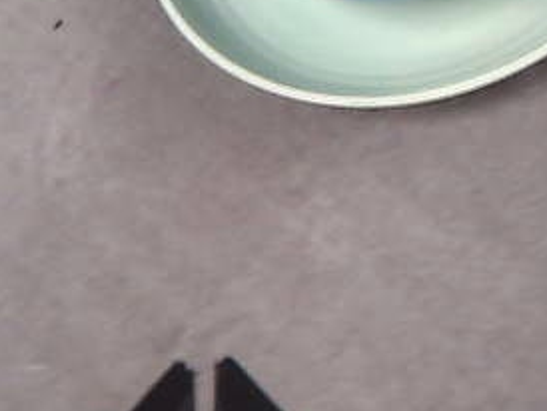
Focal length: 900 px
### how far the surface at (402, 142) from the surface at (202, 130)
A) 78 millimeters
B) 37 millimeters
A) 78 millimeters

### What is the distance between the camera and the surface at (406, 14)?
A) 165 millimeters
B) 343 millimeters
B) 343 millimeters

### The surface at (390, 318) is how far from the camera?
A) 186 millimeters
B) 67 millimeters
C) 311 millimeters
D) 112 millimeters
C) 311 millimeters

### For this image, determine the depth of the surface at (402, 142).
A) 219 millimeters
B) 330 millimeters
B) 330 millimeters

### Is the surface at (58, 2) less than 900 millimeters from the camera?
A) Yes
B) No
A) Yes

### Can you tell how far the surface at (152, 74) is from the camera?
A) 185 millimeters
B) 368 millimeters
B) 368 millimeters

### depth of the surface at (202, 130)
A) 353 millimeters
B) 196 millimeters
A) 353 millimeters

